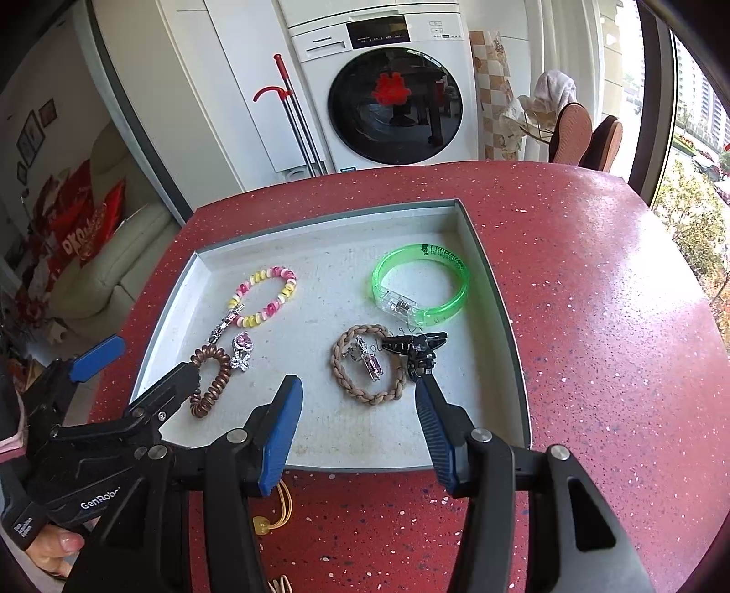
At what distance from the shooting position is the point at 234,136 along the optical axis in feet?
2.560

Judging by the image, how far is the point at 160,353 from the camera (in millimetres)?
221

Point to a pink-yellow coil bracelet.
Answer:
(267, 297)

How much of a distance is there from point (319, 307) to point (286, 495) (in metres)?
0.147

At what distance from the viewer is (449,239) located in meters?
0.241

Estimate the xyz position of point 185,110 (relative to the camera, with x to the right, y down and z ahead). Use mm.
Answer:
(-535, -625, 579)

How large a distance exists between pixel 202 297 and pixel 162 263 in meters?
0.176

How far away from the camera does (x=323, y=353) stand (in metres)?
0.203

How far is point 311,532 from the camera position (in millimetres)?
132

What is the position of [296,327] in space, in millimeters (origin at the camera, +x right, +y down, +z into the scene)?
(-49, 13, 222)

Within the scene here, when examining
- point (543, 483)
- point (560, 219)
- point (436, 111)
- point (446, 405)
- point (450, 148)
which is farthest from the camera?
point (450, 148)

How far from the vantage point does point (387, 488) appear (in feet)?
0.466

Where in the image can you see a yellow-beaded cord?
[274,513]

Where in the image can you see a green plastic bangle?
[422, 285]

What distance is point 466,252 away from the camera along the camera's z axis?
0.216 m

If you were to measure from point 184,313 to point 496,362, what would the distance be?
29.3 centimetres

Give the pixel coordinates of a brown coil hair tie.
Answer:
[211,381]

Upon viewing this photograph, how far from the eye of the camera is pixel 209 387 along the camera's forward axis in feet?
0.622

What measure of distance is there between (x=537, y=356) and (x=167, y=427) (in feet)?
1.004

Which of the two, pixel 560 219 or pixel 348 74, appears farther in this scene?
pixel 348 74

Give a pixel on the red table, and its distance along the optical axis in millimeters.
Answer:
(593, 319), 165 millimeters

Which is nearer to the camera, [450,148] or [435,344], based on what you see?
[435,344]

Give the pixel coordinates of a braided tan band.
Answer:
(340, 373)
